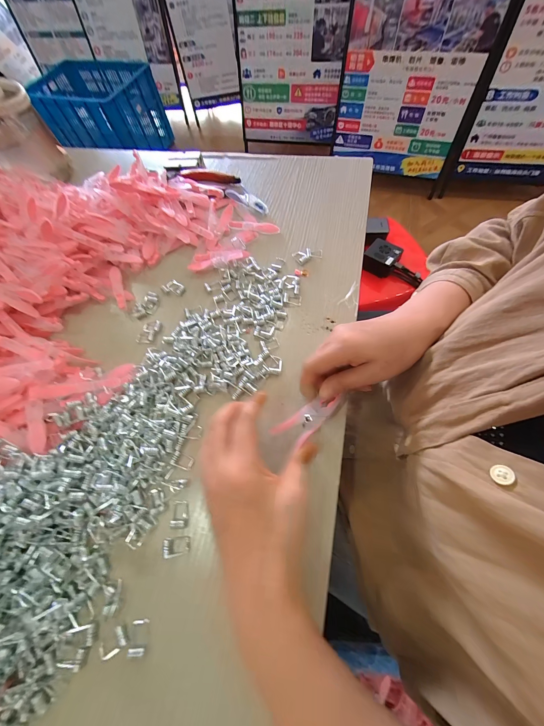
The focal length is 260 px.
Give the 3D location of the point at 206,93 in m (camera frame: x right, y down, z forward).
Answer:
(-0.441, -1.856, 1.724)

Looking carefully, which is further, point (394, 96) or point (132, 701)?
point (394, 96)

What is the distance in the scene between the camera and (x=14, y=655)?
0.22 m

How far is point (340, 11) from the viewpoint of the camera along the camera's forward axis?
1.15m

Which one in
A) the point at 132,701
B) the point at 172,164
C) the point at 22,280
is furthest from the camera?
the point at 172,164

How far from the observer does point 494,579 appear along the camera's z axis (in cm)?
14.6

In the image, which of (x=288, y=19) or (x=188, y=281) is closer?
(x=188, y=281)

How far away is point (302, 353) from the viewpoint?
30.8 cm

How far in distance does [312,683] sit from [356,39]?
1.80 m

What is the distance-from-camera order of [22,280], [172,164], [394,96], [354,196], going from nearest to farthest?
1. [22,280]
2. [354,196]
3. [172,164]
4. [394,96]

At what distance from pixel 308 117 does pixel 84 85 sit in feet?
5.45

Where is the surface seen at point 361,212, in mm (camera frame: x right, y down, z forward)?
(140, -235, 389)

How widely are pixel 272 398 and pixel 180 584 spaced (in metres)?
0.18

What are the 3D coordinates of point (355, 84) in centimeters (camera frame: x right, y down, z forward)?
(39.5, -131.0, 115.6)

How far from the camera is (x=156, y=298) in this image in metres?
0.36

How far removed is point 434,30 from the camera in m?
1.01

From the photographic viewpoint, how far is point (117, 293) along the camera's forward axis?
360 mm

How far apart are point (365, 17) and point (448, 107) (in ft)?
1.66

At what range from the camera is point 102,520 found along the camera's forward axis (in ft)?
0.84

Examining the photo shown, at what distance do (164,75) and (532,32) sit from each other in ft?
6.63

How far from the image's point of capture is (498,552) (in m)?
0.15

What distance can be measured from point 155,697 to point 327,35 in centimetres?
213.0

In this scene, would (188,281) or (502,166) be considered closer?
(188,281)
